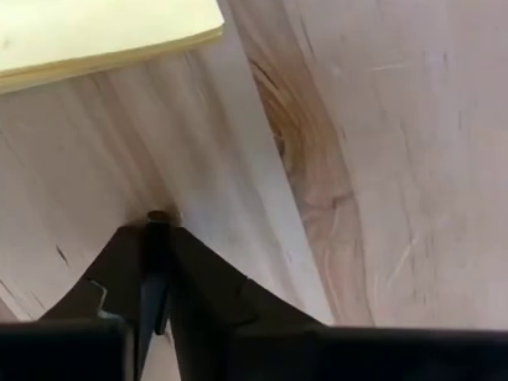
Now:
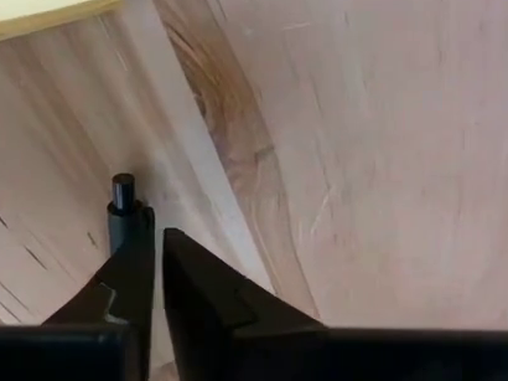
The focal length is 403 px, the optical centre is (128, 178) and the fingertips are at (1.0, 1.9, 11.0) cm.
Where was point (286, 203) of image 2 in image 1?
[363, 253]
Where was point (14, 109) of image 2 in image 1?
[85, 143]
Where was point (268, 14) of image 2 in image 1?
[359, 53]
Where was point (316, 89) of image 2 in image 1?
[406, 134]
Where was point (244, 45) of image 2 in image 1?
[331, 85]
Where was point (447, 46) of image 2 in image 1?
out of view
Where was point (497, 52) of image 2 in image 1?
out of view
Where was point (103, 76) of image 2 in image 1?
[180, 112]
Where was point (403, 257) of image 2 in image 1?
[493, 320]
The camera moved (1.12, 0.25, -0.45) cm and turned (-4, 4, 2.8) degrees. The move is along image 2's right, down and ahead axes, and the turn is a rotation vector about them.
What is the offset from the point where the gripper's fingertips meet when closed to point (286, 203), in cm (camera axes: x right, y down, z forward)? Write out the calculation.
Match in image 1: (363, 253)
Lens distortion: small
Corrected for the turn = (363, 253) rotated by (4, -4, -2.8) degrees = (327, 212)
Shift in x = 327 - 286 = 41 px
Pixels from centre = 327 - 128 = 199 px
Depth = (focal length · move right - pixels from centre · move ahead) / shift = (403 · 1.12 - 199 · (-0.45)) / 41 = (451.36 - (-89.55)) / 41 = 540.91 / 41 = 13.2 cm
Right of the camera = (x - centre x) · depth / focal length = (286 - 128) · 13.2 / 403 = 5.2 cm
Down from the camera = (y - centre y) · depth / focal length = (203 - 178) · 13.2 / 403 = 0.8 cm
From the fingertips = (right, down, depth) - fingertips = (5.2, 0.8, 13.2) - (1.0, 1.9, 11.0) = (4.2, -1.1, 2.2) cm
Between the fingers? no
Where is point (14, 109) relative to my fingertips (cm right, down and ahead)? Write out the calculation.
Match in image 1: (85, 143)
Lens distortion: small
Corrected for the turn = (85, 143) rotated by (4, -4, -2.8) degrees = (53, 117)
Shift in x = 53 - 14 = 39 px
Pixels from centre = 53 - 128 = -75 px
Depth = (focal length · move right - pixels from centre · move ahead) / shift = (403 · 1.12 - (-75) · (-0.45)) / 39 = (451.36 - 33.75) / 39 = 417.61 / 39 = 10.7 cm
Right of the camera = (x - centre x) · depth / focal length = (14 - 128) · 10.7 / 403 = -3.0 cm
Down from the camera = (y - centre y) · depth / focal length = (109 - 178) · 10.7 / 403 = -1.8 cm
From the fingertips = (right, down, depth) - fingertips = (-3.0, -1.8, 10.7) - (1.0, 1.9, 11.0) = (-4.0, -3.7, -0.3) cm
Between the fingers? no
